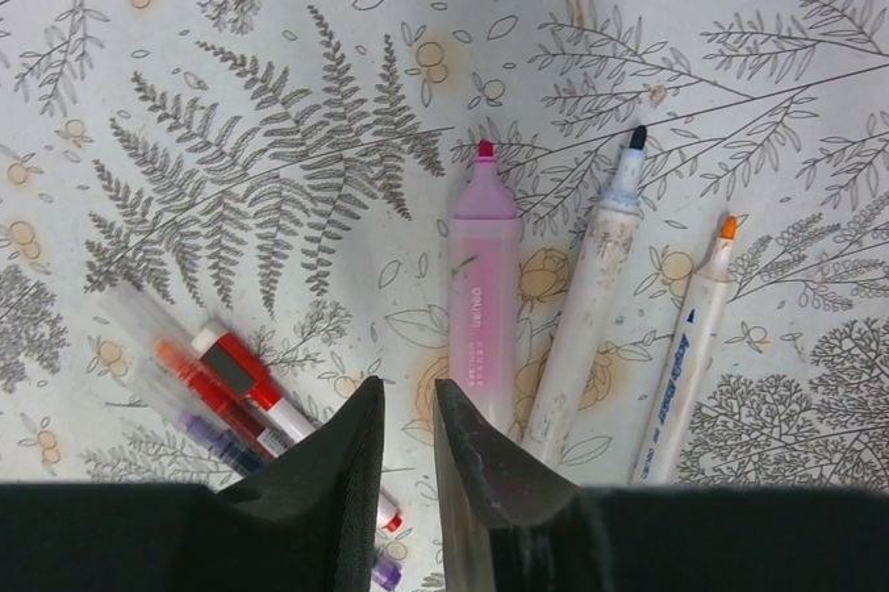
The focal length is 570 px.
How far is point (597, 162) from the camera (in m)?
0.188
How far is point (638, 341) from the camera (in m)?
0.201
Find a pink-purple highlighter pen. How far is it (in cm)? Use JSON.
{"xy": [485, 226], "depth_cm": 18.6}
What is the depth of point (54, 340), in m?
0.245
